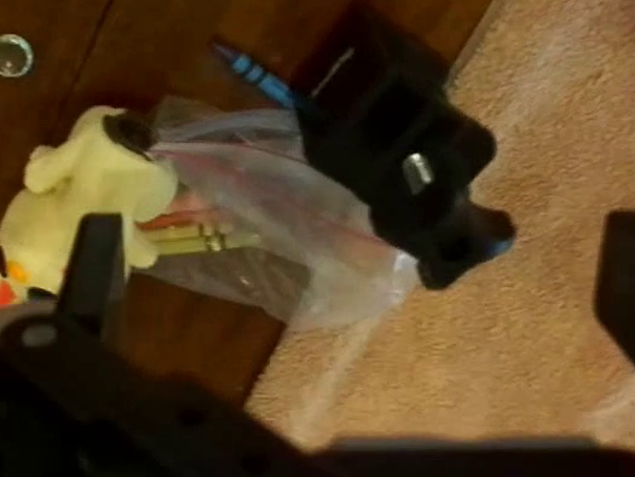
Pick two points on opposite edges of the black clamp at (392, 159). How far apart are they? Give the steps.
True span ≈ 4.7 cm
Edges: (355, 196), (453, 103)
Span in the image = √((453 − 355)² + (196 − 103)²) = 135 px
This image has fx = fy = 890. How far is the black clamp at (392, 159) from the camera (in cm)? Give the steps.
Depth = focal length × true span ÷ span in the image = 890 × 4.7 ÷ 135 = 31.0 cm
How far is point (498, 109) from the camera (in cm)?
37.4
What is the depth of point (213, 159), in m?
0.329
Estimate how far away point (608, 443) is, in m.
0.471
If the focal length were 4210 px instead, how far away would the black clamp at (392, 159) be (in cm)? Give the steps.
Depth = focal length × true span ÷ span in the image = 4210 × 4.7 ÷ 135 = 146.6 cm
